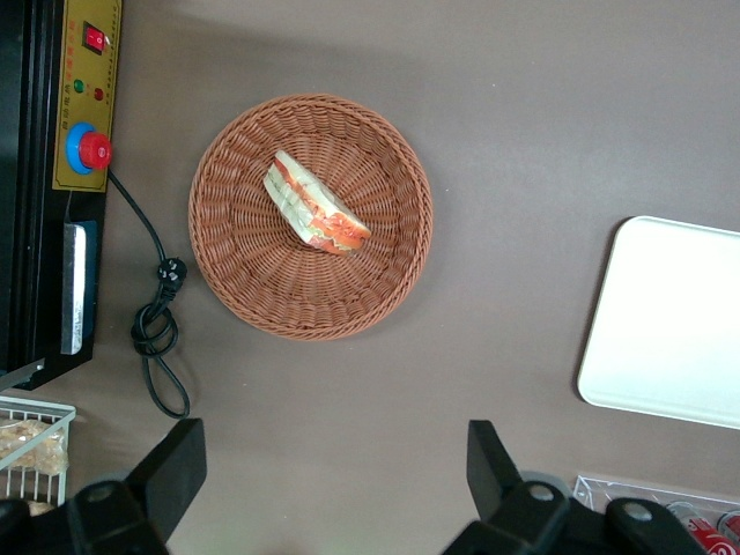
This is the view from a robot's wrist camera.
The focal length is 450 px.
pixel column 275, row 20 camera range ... 21.7 inches.
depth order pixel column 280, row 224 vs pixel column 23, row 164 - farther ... Pixel column 280, row 224.
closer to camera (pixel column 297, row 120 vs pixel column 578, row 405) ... Pixel column 297, row 120.
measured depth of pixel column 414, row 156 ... 20.6 inches.
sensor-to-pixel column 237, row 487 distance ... 25.7 inches.
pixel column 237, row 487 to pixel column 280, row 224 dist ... 15.3 inches.
